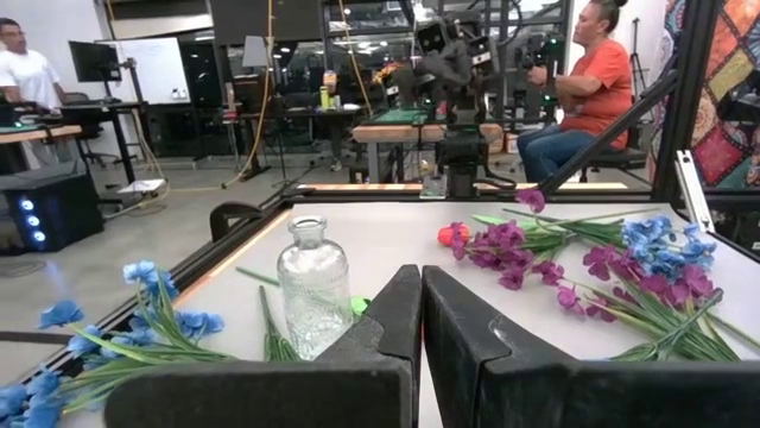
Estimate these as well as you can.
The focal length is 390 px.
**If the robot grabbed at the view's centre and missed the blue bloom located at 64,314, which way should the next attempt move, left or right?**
Left

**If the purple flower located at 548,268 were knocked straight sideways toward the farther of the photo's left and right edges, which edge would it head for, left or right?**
Left

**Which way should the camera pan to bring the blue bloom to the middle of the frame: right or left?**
Left

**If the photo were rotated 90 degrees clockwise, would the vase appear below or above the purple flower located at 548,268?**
Above

